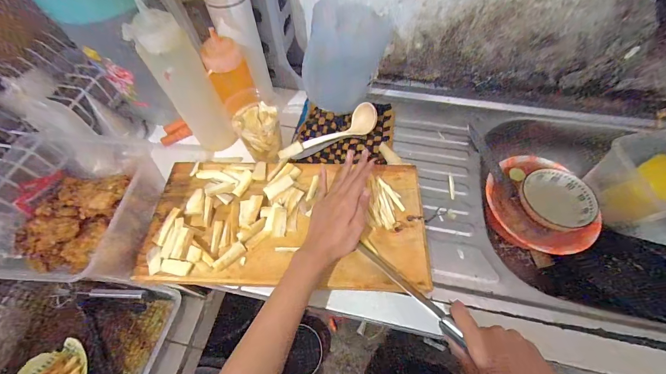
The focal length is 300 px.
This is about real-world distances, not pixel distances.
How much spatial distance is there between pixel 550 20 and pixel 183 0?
1.836 ft

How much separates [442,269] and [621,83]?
480 mm

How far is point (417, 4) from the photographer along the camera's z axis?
0.490 meters

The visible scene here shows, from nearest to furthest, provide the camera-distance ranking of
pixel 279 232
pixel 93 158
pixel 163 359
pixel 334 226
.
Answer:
pixel 334 226 → pixel 279 232 → pixel 93 158 → pixel 163 359

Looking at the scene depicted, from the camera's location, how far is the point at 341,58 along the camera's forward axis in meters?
0.566

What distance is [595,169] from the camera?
52.4 cm

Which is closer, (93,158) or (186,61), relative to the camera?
(186,61)

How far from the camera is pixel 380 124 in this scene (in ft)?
1.795

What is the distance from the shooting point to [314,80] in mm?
589

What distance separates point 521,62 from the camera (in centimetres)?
53.8

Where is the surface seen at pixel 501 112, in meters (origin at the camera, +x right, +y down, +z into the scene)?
(0.321, -0.142, 0.568)

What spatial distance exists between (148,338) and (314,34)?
0.659m

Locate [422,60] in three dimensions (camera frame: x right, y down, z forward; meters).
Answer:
(0.172, -0.242, 0.569)

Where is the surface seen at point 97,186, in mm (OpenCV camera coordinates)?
(-352, 0, 444)

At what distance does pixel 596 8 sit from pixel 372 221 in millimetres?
464

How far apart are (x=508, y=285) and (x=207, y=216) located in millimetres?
431

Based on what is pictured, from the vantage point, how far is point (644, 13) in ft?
1.427

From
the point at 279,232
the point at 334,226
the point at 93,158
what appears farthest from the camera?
the point at 93,158

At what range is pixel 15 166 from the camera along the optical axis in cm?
42.0

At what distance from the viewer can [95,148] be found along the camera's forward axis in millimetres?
496

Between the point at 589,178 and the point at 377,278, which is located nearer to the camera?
the point at 377,278

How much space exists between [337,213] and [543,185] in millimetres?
418

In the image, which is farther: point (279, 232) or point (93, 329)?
point (93, 329)
